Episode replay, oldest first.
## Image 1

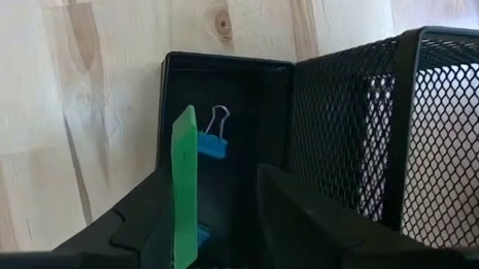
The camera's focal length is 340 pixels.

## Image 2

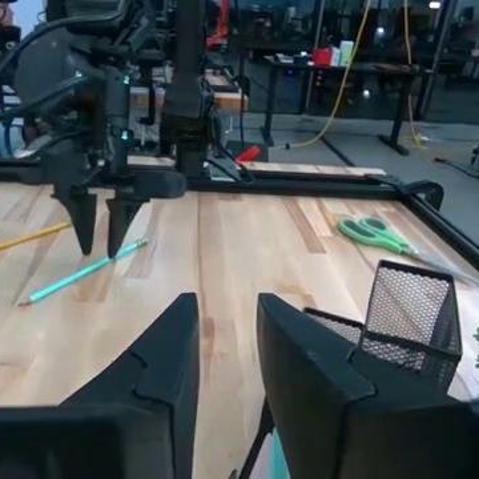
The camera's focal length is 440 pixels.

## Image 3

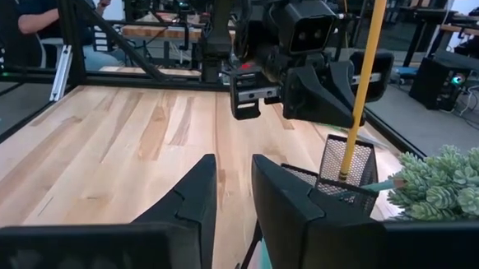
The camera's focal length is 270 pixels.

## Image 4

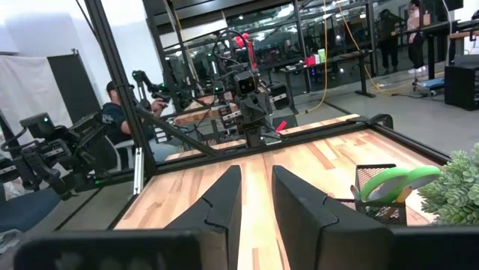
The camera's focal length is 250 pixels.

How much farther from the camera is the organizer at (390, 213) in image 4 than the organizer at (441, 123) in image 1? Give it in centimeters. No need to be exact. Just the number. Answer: 10
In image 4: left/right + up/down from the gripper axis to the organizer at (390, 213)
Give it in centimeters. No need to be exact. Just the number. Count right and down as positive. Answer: (17, 13)
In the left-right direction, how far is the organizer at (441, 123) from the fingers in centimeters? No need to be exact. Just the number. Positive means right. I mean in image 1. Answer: 13
